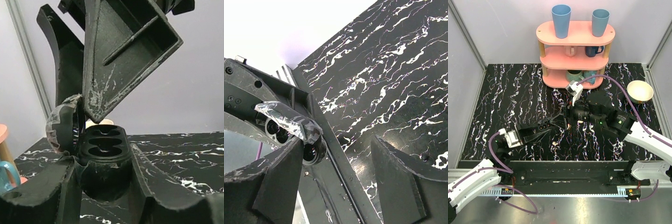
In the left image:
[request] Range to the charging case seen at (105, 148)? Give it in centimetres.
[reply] Around 11.5 cm.
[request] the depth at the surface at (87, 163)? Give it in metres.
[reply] Approximately 0.101 m.
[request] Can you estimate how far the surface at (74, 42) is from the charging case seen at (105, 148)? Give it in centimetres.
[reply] Close to 13.9 cm.
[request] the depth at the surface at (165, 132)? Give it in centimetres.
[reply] Estimated at 88.9 cm.
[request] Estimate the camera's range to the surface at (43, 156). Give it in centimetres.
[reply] 87.2 cm or so.
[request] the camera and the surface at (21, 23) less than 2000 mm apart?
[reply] yes
